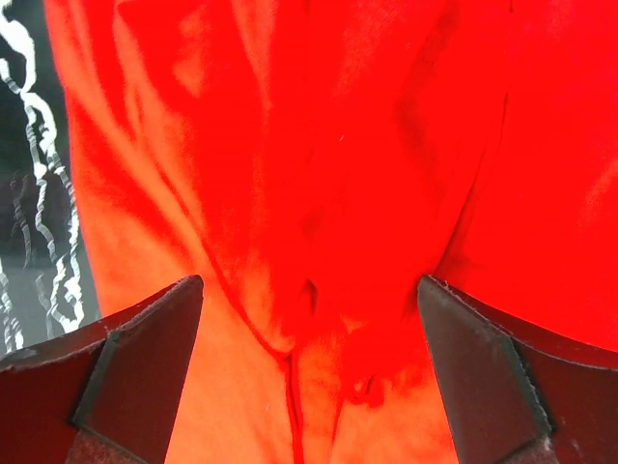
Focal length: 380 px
Input: gap between jaw tips and the red cloth @ <310, 154>?
Output: 2.0 inches.
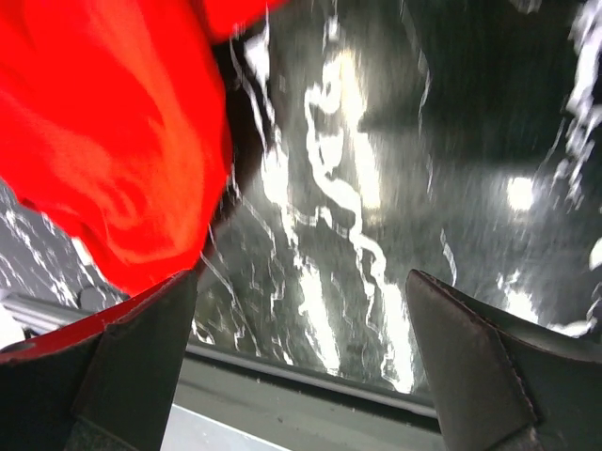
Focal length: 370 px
Input: gap between jaw tips and the red cloth @ <116, 147>?
Output: 7.1 inches.
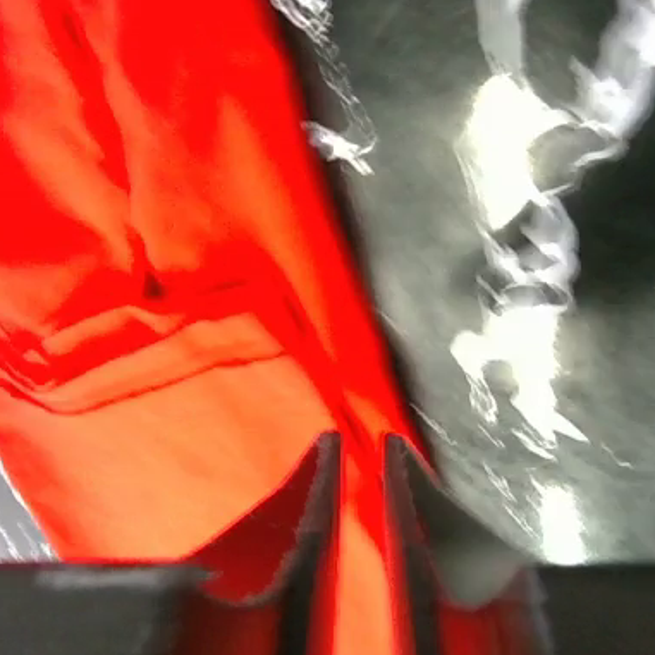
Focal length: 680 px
Input: gap between jaw tips and the red cloth @ <61, 152>?
Output: 4.6 inches.
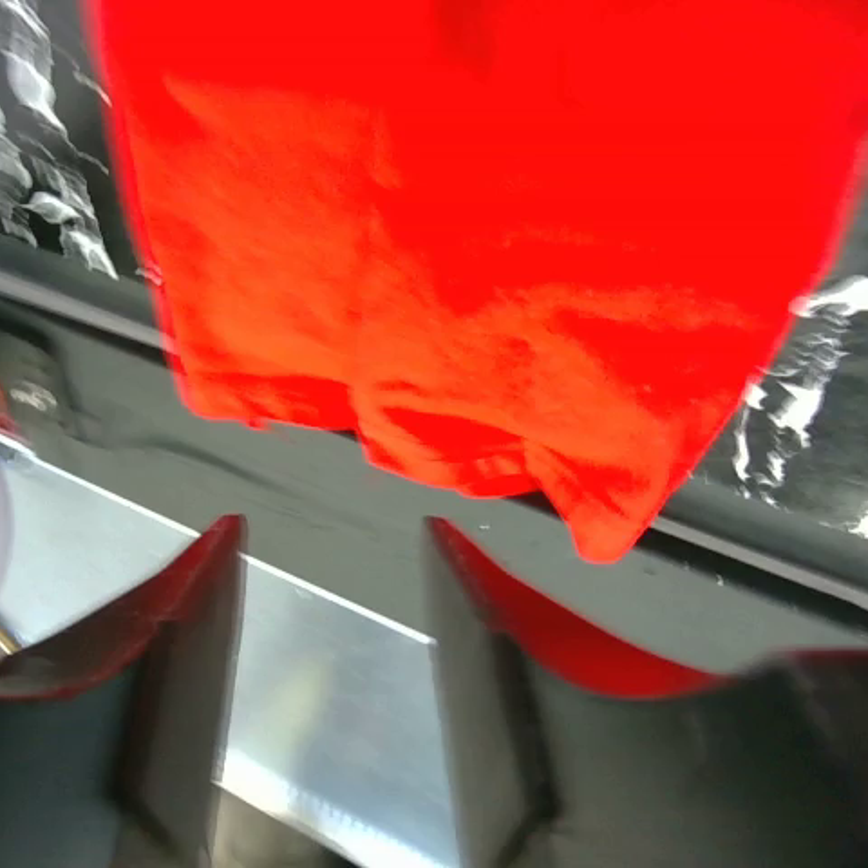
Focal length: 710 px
Input: gap between jaw tips and the red cloth @ <503, 239>?
Output: 4.5 inches.
